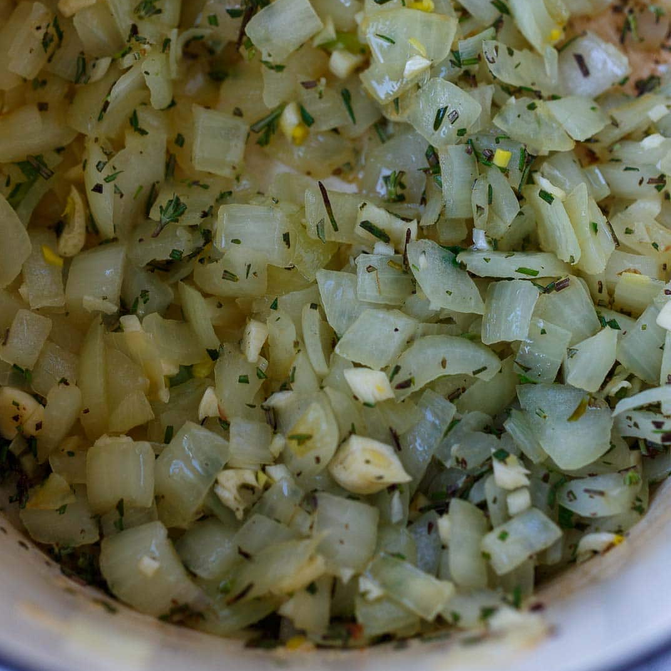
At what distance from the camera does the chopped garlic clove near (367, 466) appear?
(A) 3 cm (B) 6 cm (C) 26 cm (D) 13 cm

C

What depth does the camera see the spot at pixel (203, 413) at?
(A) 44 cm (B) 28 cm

B

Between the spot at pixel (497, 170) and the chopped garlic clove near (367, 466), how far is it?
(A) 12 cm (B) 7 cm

B

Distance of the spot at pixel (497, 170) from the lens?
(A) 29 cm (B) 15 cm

A

